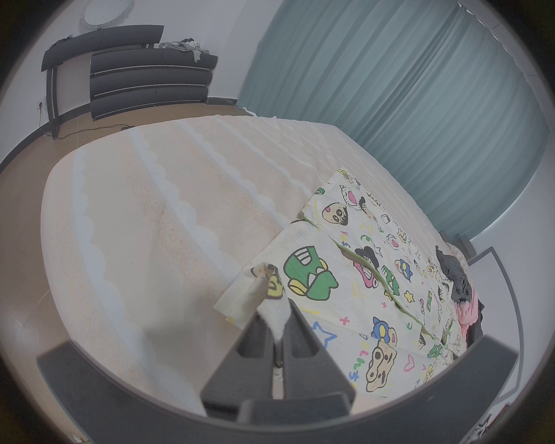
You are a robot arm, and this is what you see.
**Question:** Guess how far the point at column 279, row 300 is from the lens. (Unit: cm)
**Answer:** 7.6 cm

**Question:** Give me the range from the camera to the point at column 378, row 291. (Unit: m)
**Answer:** 0.143 m

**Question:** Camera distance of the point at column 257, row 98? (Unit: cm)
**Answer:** 154.7 cm

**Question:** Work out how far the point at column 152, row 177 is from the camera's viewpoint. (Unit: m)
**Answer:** 0.114 m

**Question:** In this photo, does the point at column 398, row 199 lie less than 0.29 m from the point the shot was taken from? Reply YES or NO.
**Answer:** NO

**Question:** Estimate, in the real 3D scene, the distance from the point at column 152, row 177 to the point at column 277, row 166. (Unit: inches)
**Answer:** 6.6 in

